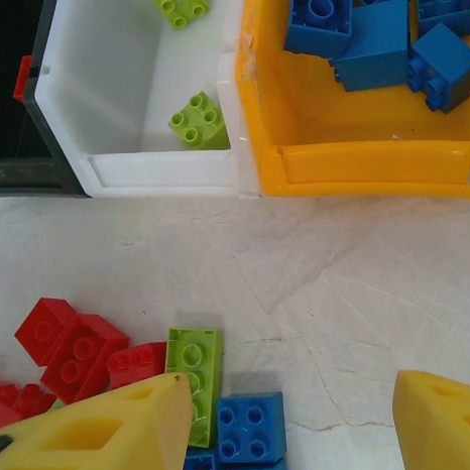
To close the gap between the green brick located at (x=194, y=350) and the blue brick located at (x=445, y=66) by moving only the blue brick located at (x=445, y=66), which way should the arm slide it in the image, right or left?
Left
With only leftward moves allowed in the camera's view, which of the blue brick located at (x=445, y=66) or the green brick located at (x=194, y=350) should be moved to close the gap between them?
The blue brick
